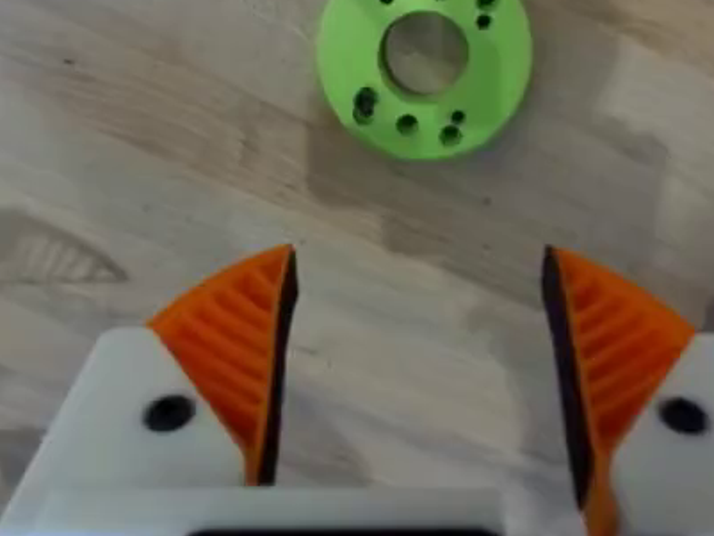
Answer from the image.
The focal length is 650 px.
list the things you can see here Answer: green ring with holes, orange and white gripper fingers, wooden surface
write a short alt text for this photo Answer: a bright green ring with small holes lies on a pale wooden surface beyond a gripper's open orange and white fingers.
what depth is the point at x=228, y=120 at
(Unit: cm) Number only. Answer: 30.3
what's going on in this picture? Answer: an open gripper with orange ribbed fingertips is over a light wooden surface, with a round green part that has a big center hole lying ahead of it.
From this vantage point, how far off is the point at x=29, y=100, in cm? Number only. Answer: 30.9
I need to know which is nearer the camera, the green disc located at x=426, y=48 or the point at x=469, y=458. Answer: green disc located at x=426, y=48
